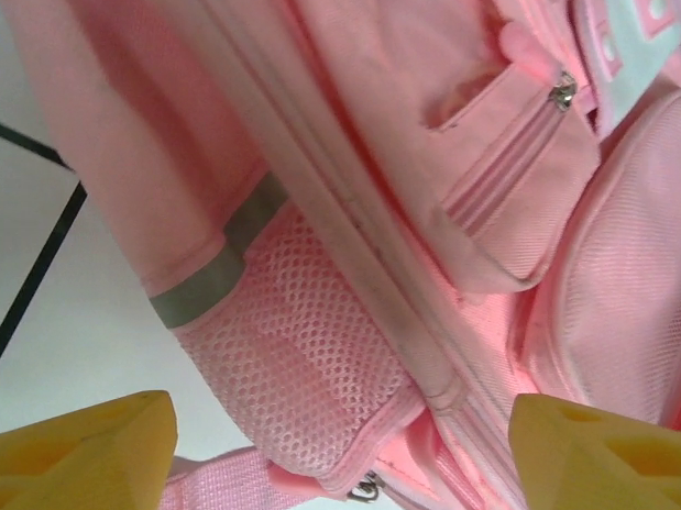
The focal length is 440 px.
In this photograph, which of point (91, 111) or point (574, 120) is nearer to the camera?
point (91, 111)

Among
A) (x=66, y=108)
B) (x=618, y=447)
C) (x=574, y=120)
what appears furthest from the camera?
(x=574, y=120)

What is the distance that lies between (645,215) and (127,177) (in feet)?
0.69

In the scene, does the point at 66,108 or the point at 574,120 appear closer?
the point at 66,108

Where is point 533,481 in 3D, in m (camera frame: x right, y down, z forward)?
(0.038, 0.045, 0.086)

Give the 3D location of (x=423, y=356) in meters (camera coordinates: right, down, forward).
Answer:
(0.022, 0.027, 0.117)

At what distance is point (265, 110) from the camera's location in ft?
0.32

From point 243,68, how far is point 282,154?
0.02 m

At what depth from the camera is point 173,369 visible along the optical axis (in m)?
0.15

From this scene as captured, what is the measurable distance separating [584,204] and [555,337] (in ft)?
0.19

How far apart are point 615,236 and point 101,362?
0.645ft

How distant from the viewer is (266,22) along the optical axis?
9.8 cm

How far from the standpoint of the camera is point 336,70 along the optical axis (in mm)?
108

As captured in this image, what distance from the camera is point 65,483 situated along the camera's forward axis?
0.06 metres

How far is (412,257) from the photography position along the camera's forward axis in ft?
0.38

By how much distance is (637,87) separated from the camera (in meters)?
0.22

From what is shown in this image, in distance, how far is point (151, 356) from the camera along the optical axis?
0.470 feet

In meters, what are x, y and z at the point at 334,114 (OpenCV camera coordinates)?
(-0.001, -0.035, 0.109)

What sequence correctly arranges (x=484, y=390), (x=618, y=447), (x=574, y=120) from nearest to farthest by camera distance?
1. (x=618, y=447)
2. (x=484, y=390)
3. (x=574, y=120)

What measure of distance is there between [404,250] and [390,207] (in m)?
0.01

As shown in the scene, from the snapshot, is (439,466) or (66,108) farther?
(439,466)

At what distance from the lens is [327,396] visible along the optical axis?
116 millimetres

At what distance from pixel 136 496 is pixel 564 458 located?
7.6 cm
